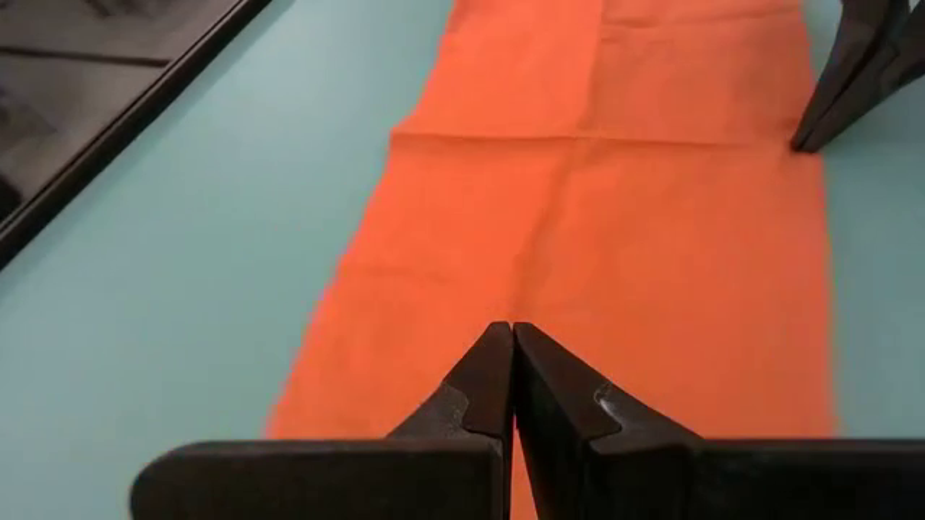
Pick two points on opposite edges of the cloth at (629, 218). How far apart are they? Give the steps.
Actual size ≈ 25.0 cm
Endpoints: (364, 218), (823, 218)
Size in the image = 823 − 364 = 459 px
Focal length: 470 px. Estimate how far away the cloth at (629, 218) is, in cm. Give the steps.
Distance = focal length × actual size / size in the image = 470 × 25.0 / 459 = 25.6 cm
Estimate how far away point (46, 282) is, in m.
0.35
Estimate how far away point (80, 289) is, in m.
0.34
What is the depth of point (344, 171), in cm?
33.8
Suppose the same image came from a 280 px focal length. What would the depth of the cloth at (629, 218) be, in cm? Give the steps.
Distance = focal length × actual size / size in the image = 280 × 25.0 / 459 = 15.3 cm
